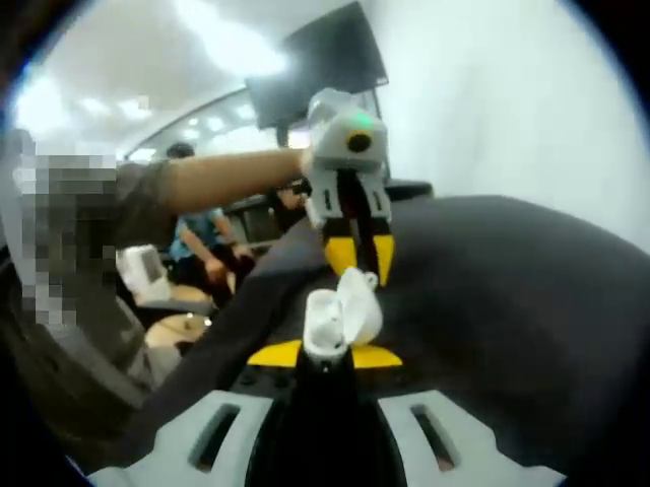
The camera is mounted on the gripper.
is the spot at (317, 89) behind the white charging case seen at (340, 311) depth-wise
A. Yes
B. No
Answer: A.
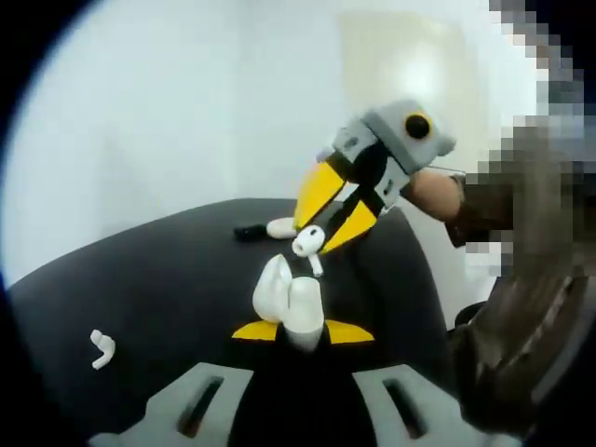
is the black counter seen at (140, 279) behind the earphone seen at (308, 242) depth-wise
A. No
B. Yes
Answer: B.
